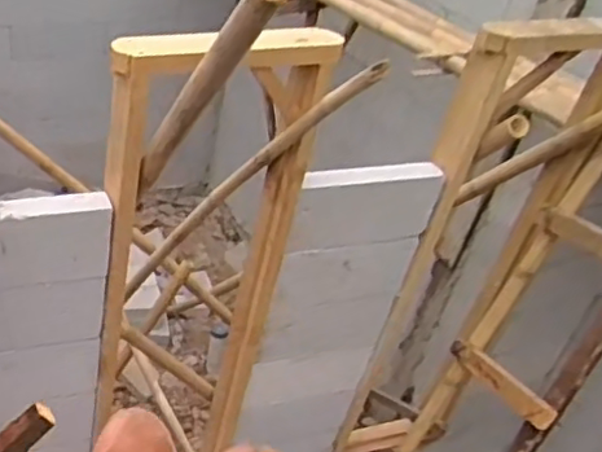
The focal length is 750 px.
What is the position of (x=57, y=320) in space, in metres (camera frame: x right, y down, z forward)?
(-0.580, 0.224, 1.719)

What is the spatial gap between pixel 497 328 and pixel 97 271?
4.367ft

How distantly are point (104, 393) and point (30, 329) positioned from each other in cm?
30.7

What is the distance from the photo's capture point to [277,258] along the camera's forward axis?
194.9cm

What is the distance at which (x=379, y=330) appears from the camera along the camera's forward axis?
225.3 cm

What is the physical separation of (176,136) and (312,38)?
0.345m

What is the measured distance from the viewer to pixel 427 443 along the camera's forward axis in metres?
2.780

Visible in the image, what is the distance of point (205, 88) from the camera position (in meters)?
1.361

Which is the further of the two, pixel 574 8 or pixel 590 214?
pixel 574 8

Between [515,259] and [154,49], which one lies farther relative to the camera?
[515,259]

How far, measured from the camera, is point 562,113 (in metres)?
2.354

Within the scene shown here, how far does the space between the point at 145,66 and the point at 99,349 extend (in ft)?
2.426

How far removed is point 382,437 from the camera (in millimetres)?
2649

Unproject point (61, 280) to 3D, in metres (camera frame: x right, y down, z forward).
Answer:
(-0.554, 0.123, 1.676)

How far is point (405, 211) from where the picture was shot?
82.01 inches

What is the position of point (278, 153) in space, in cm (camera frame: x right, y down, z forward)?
(-6.1, -16.5, 180.7)

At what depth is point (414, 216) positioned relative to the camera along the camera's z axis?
2101 millimetres

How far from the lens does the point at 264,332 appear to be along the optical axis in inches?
82.95

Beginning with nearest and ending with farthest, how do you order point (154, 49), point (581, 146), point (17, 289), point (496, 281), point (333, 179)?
point (154, 49) → point (17, 289) → point (333, 179) → point (581, 146) → point (496, 281)

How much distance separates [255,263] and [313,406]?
1.837 feet

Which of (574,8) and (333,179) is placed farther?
(574,8)

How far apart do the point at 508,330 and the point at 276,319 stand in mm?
778

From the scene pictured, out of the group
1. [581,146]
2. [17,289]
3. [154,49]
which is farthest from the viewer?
[581,146]
